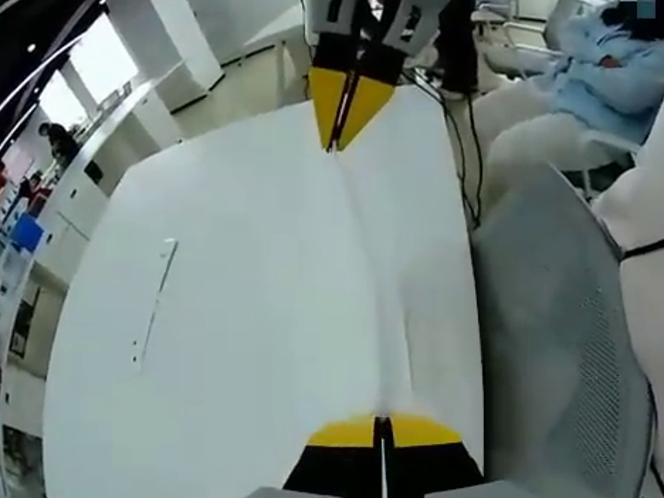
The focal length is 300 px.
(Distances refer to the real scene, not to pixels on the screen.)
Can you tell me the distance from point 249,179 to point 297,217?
19.6 centimetres

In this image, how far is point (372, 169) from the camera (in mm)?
533

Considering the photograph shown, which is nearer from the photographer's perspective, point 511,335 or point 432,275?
point 511,335

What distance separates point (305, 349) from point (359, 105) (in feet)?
1.039

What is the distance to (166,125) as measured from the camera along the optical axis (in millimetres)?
2568

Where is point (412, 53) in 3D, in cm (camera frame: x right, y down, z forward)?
(4.0, -11.1, 13.9)

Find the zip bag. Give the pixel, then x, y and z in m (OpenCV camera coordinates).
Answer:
[406,315], at (0.093, 0.084, 0.366)

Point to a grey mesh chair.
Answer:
(555, 344)

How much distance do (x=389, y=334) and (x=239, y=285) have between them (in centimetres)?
25.9

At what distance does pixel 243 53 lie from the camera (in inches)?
155.57

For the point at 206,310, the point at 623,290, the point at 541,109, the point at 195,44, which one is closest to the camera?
the point at 623,290

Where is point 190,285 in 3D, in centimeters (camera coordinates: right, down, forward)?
(-26.7, 6.3, 51.8)

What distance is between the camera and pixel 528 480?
188 millimetres

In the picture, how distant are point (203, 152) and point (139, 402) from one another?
672 millimetres

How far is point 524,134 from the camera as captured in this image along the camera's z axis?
69.6 cm

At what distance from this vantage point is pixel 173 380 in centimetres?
41.9

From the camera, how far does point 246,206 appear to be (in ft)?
1.919

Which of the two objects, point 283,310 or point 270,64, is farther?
point 270,64

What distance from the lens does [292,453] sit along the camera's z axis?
31.0 centimetres

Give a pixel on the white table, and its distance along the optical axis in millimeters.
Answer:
(229,358), 411 millimeters
